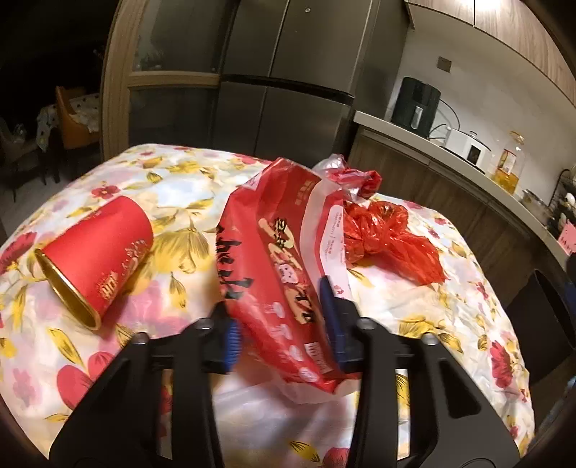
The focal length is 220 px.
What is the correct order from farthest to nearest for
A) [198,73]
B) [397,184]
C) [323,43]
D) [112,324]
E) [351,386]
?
[198,73] > [397,184] > [323,43] > [112,324] > [351,386]

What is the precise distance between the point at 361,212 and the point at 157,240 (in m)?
0.196

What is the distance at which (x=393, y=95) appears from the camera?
104.1 centimetres

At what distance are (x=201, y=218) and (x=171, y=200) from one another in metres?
0.054

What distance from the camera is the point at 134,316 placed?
112mm

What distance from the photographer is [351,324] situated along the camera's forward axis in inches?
3.10

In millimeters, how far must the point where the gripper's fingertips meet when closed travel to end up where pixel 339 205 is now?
80

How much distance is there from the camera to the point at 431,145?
0.613 m

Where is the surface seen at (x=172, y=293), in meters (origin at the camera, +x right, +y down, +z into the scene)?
(-0.080, 0.046, 0.136)

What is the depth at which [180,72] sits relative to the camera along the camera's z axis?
76.8cm

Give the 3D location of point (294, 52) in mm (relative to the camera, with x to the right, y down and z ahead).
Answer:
(35, -694, 652)

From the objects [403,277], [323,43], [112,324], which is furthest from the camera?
[323,43]

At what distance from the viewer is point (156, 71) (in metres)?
0.675

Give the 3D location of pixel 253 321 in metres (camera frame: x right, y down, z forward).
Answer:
(-0.012, 0.035, 0.079)

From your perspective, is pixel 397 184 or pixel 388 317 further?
pixel 397 184

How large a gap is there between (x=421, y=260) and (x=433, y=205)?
0.684 meters

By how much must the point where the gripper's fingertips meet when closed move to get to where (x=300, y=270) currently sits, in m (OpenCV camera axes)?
(0.010, -0.010, 0.003)

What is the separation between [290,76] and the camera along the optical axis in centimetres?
71.1

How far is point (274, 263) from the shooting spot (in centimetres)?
11.7

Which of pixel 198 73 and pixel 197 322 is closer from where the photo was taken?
pixel 197 322

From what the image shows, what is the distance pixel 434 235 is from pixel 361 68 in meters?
0.640

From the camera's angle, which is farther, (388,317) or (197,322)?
(388,317)

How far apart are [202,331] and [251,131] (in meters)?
0.992

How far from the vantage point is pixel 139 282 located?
132mm

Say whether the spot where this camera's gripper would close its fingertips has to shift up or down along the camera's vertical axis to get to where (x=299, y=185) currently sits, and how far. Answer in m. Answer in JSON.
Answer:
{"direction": "up", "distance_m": 0.065}

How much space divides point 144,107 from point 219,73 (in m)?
0.448

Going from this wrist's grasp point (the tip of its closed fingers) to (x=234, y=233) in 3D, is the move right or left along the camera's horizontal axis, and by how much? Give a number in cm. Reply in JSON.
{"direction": "left", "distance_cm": 2.5}
